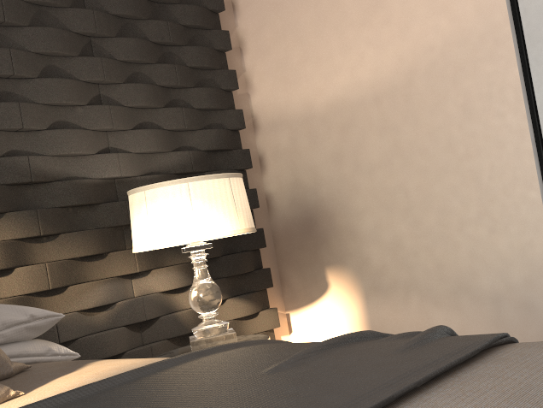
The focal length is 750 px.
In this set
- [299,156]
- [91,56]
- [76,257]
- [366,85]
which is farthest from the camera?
[299,156]

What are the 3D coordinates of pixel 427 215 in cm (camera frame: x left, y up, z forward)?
(-70, -5, 331)

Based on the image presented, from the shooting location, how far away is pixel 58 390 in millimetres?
1568

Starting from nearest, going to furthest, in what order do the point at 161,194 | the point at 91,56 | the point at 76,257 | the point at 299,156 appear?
the point at 161,194
the point at 76,257
the point at 91,56
the point at 299,156

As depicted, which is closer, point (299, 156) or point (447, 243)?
point (447, 243)

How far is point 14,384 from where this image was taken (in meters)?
1.77

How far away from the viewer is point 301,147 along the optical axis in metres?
3.75

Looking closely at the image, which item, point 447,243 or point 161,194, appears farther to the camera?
point 447,243

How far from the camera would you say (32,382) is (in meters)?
1.74

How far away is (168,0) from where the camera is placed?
11.6 ft

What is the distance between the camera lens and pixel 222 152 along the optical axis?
12.0 feet

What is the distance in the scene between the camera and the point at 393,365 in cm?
117

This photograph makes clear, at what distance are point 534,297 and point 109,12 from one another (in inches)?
84.3

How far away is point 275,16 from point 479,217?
1473 mm

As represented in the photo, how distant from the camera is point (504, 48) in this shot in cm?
300

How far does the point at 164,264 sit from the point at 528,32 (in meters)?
1.81

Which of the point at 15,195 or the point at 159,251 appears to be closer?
the point at 15,195

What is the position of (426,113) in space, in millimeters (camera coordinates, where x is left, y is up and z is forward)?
(-684, 400, 3264)

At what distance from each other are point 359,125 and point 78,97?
125cm

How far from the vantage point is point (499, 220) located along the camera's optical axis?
307 cm

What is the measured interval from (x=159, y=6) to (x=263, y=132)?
0.81m

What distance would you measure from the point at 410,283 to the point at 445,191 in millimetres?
467

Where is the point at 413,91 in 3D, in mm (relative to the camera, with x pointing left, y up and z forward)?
(-633, 502, 3298)
